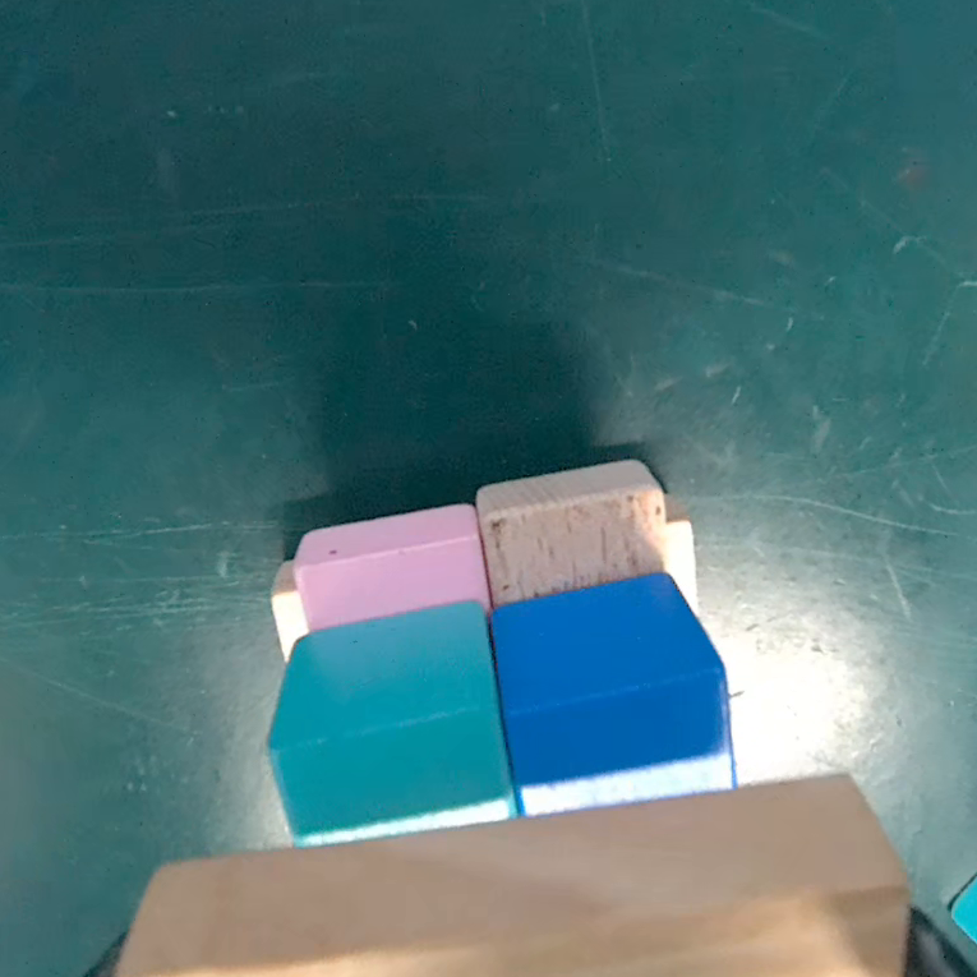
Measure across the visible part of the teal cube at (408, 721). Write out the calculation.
Physical size ≈ 3.1 cm
Edges: (268, 743), (499, 708)
Size in the image = √((499 − 268)² + (743 − 708)²) = 234 px
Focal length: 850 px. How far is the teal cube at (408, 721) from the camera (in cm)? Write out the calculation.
Distance from the camera = focal length × physical size / size in the image = 850 × 3.1 / 234 = 11.3 cm
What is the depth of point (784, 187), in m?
0.155
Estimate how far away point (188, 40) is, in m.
0.140
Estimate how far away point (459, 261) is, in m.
0.153
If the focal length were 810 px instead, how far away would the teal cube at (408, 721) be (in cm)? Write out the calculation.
Distance from the camera = focal length × physical size / size in the image = 810 × 3.1 / 234 = 10.7 cm
